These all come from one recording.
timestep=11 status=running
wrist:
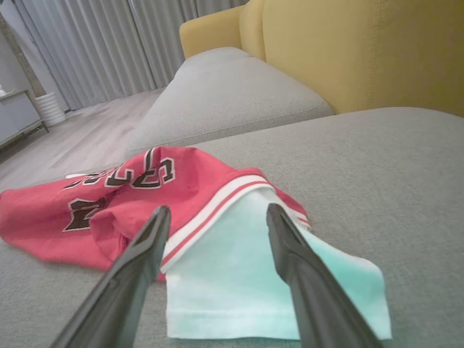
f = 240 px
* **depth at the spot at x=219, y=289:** 6.2 in.
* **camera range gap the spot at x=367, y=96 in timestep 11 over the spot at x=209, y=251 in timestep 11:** 14.6 in.
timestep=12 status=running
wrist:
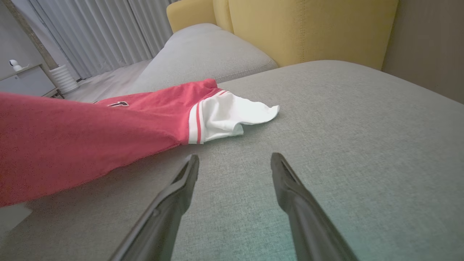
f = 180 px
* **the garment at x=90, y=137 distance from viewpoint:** 7.1 in.
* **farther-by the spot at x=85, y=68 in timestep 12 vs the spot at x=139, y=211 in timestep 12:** 118.5 in.
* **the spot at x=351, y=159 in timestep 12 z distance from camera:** 6.5 in.
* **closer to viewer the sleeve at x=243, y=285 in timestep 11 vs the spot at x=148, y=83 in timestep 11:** The sleeve at x=243, y=285 in timestep 11.
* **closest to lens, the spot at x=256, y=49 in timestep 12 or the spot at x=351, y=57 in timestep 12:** The spot at x=351, y=57 in timestep 12.
